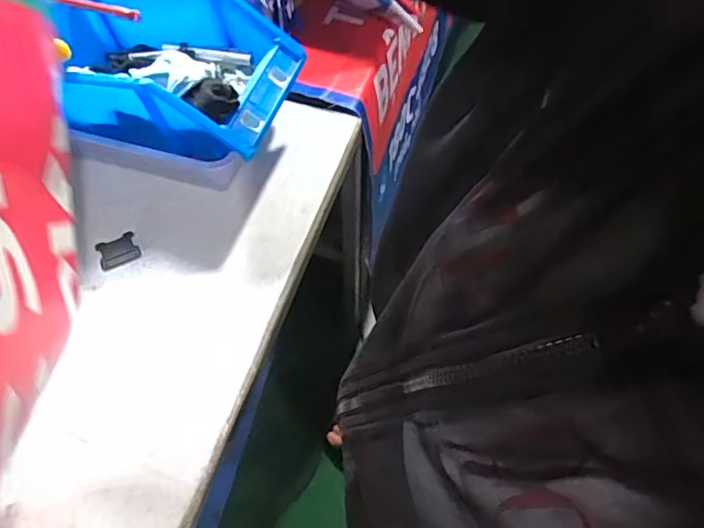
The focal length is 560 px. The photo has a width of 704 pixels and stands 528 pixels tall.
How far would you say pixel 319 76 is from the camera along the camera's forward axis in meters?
0.902

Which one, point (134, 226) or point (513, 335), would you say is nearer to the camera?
point (513, 335)

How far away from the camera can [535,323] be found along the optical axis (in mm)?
198

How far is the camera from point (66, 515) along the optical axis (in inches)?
22.36

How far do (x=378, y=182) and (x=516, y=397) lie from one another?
974mm

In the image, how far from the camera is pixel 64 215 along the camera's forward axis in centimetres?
53.6

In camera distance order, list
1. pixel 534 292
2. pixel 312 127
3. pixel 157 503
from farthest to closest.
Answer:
pixel 312 127 → pixel 157 503 → pixel 534 292

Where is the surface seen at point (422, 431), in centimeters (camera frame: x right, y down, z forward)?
(3.3, 7.9, 26.3)

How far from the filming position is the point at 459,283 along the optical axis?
224 mm

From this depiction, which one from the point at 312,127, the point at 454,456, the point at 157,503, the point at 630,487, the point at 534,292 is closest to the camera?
the point at 630,487

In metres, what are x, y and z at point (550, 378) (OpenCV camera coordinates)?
(0.069, 0.040, 0.194)

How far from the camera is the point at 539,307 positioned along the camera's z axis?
0.648 feet

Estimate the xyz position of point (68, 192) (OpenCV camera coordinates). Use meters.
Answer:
(-0.269, -0.068, 0.530)

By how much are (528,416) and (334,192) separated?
2.093 ft

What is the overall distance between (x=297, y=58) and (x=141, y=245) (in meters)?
0.333

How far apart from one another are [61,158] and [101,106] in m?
0.227

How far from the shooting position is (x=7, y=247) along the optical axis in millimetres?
430

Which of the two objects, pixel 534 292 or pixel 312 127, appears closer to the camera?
pixel 534 292

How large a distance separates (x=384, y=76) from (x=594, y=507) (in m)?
0.899

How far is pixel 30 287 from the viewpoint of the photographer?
1.474ft

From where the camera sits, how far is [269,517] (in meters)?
1.290

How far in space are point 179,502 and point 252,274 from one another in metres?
0.277

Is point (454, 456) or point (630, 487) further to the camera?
point (454, 456)
